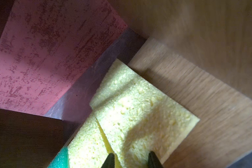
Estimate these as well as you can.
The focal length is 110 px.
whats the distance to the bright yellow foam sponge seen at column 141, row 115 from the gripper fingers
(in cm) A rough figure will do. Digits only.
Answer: 4
